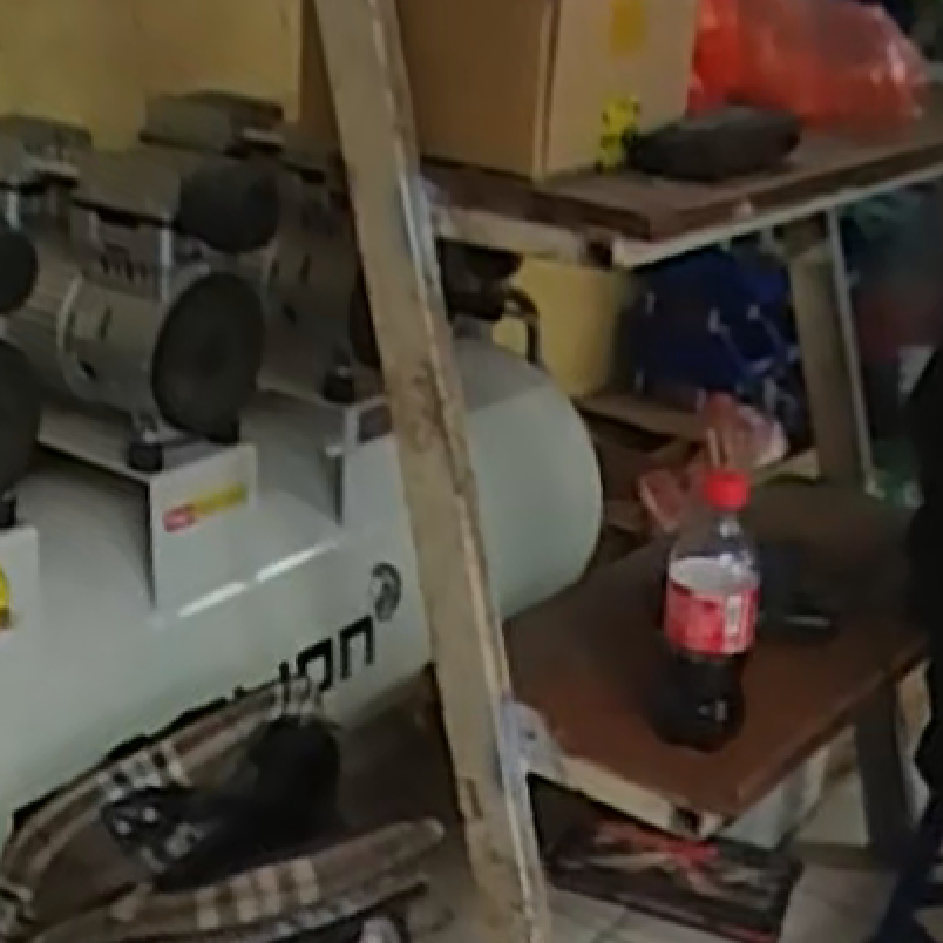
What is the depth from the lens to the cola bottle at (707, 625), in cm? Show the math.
Edge pixels: (725, 468), (698, 749)
Actual size parallel to the image plane ≈ 19.4 cm
Apparent size = √((725 - 698)² + (749 - 468)²) = 282 px
Focal length ≈ 1680 px
Distance from the camera = focal length · actual size / apparent size = 1680 · 19.4 / 282 = 115.6 cm
